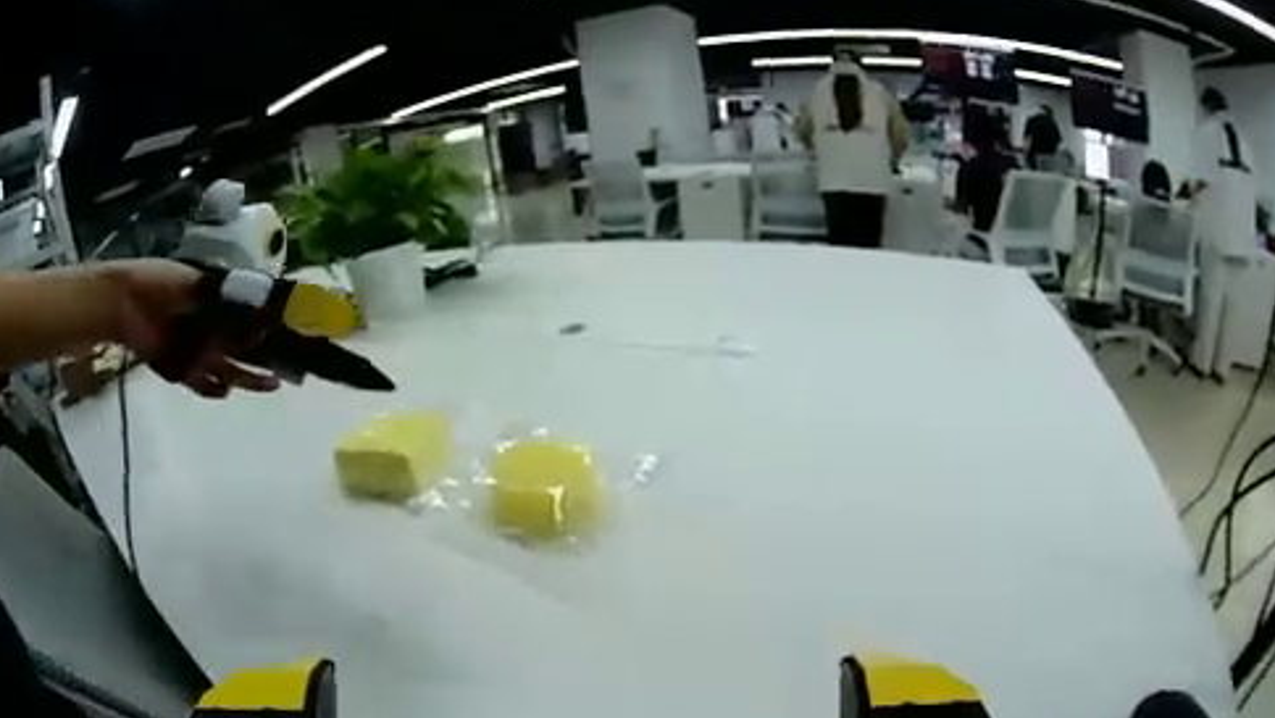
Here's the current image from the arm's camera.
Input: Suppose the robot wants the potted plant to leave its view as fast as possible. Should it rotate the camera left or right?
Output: right
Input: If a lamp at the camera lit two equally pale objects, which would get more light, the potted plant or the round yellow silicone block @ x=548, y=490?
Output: the round yellow silicone block
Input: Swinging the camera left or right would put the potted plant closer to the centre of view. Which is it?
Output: left
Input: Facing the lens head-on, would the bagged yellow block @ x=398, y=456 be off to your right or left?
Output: right
